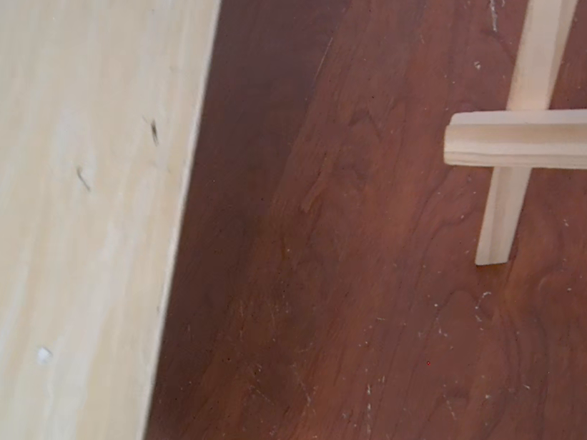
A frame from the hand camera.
From where this photo was taken, how far away is the spot at pixel [335, 131]? (in cm) A rough figure will do.
Answer: 33 cm
is the spot at pixel [437, 46] closer than 80 cm to the camera
Answer: yes
Along the viewing direction, how far away is the spot at pixel [466, 393]? (in cm) A rough figure will do.
Answer: 23 cm
I want the one farther from the camera, the spot at pixel [533, 231] or the spot at pixel [299, 202].
Answer: the spot at pixel [299, 202]
